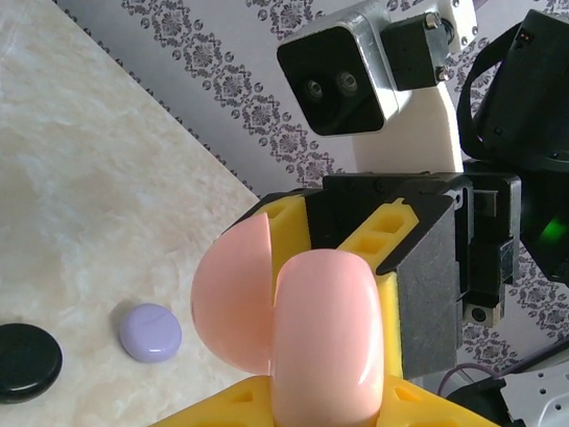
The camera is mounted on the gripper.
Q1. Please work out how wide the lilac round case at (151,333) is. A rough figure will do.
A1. about 0.05 m

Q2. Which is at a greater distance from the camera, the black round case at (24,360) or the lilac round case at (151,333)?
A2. the lilac round case

